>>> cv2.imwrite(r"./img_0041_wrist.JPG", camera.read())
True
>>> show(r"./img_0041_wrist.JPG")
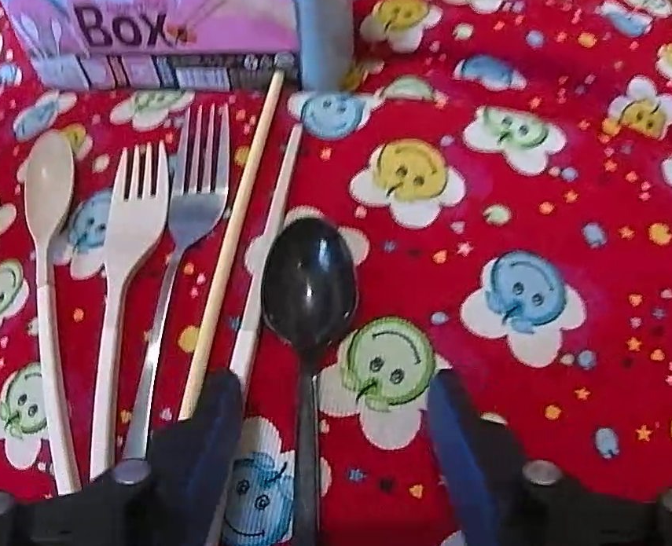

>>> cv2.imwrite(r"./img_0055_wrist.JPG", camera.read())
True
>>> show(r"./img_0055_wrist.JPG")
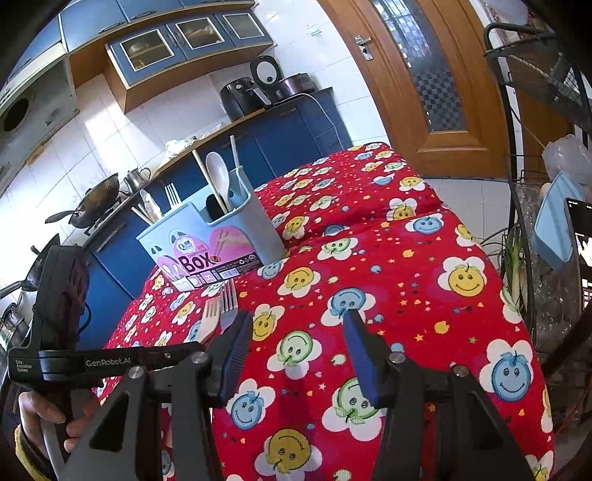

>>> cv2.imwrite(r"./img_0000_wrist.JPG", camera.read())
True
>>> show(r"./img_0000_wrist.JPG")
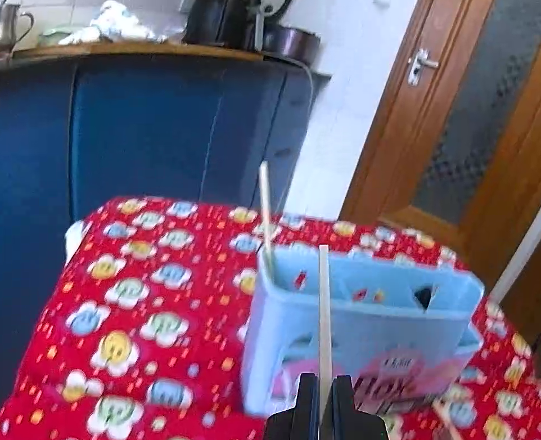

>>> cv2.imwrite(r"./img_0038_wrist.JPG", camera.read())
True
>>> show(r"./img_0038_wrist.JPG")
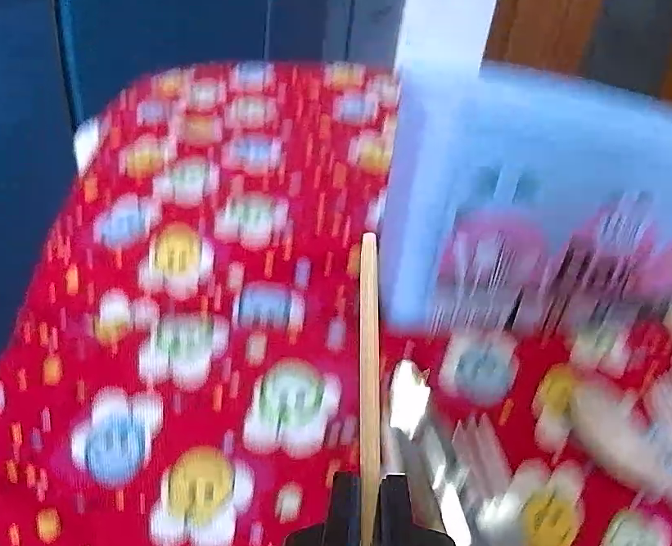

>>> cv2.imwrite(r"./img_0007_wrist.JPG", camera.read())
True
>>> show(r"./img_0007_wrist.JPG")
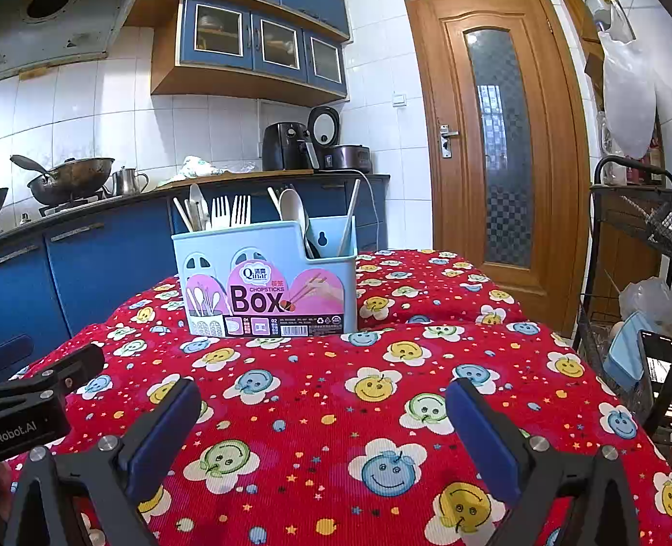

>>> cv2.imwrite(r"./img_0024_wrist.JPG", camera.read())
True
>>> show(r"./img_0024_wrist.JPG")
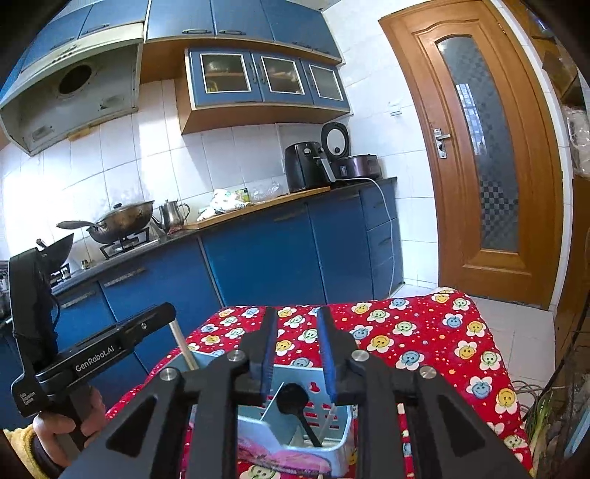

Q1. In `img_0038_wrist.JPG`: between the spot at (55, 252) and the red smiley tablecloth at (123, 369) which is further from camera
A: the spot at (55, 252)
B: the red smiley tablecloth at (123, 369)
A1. A: the spot at (55, 252)

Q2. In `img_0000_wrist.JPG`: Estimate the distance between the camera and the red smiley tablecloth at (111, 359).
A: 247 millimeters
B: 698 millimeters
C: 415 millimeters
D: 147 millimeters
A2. A: 247 millimeters

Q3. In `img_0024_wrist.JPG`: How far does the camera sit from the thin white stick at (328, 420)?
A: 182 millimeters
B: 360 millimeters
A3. A: 182 millimeters

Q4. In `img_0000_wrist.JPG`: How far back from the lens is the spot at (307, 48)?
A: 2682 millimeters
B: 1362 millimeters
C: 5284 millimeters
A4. B: 1362 millimeters

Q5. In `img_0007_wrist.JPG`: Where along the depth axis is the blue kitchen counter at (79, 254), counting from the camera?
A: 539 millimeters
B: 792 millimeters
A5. A: 539 millimeters

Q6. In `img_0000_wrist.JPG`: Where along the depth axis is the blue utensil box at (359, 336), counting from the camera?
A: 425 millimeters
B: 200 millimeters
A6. B: 200 millimeters

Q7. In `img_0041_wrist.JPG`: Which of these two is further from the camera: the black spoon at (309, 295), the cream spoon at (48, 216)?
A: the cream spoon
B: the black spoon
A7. A: the cream spoon

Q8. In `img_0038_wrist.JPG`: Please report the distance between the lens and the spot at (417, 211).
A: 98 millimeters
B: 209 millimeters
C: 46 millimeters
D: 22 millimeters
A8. B: 209 millimeters

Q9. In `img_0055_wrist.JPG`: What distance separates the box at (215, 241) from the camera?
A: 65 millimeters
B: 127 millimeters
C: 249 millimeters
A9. C: 249 millimeters

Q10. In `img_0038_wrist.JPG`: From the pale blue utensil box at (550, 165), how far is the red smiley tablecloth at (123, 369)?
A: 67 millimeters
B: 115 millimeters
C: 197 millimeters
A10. C: 197 millimeters

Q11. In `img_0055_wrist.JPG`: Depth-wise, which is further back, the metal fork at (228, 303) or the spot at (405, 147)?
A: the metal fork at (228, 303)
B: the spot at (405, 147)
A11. B: the spot at (405, 147)

